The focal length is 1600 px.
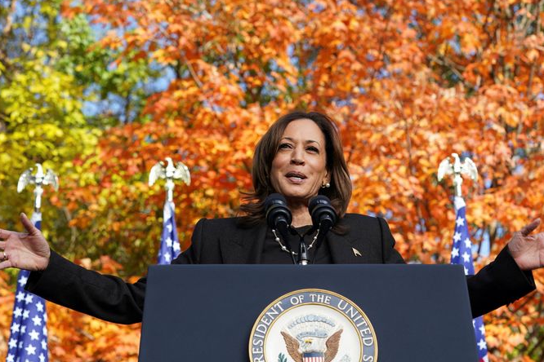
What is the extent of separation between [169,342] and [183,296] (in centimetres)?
16

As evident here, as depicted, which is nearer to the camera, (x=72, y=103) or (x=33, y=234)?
(x=33, y=234)

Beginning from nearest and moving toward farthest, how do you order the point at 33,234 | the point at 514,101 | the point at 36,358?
1. the point at 33,234
2. the point at 36,358
3. the point at 514,101

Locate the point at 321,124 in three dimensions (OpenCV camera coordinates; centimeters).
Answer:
(21, -24, 680)

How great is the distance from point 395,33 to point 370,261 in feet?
49.2

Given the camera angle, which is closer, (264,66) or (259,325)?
(259,325)

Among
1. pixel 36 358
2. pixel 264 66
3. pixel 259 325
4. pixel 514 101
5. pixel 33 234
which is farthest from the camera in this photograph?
pixel 264 66

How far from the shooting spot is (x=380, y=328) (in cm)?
414

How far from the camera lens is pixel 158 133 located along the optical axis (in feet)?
66.0

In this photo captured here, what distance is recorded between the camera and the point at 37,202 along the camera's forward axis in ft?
48.1

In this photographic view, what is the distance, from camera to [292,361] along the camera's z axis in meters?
4.05

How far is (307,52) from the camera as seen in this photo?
2405 centimetres

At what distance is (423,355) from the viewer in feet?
13.5

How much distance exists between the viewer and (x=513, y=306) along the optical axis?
19.2 metres

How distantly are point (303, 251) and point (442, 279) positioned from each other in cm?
80

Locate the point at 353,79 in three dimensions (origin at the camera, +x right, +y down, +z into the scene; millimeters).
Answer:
(1023, -1280, 20167)

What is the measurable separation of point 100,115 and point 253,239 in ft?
94.0

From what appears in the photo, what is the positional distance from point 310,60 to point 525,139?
729 cm

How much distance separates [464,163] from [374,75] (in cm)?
669

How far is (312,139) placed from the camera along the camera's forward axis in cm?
659

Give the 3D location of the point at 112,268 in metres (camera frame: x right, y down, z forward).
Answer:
(-2.07, 1.14, 20.83)

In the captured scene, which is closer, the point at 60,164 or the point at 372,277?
the point at 372,277

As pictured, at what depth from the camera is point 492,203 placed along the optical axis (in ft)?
58.5
